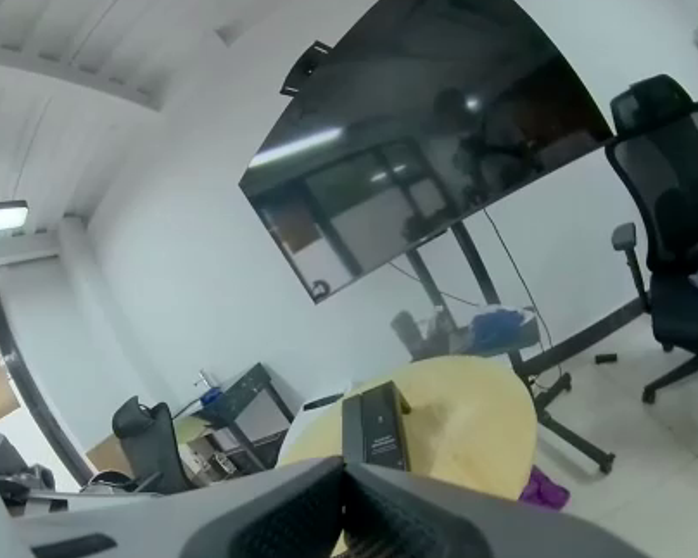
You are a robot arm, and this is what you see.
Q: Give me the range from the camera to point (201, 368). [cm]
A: 157.6 cm
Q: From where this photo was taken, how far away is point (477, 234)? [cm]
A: 120.4 cm
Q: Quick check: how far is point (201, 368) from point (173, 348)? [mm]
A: 273 mm
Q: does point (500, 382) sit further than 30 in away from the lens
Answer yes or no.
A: no
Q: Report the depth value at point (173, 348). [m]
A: 1.603 m
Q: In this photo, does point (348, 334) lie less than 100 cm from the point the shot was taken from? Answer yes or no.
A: no
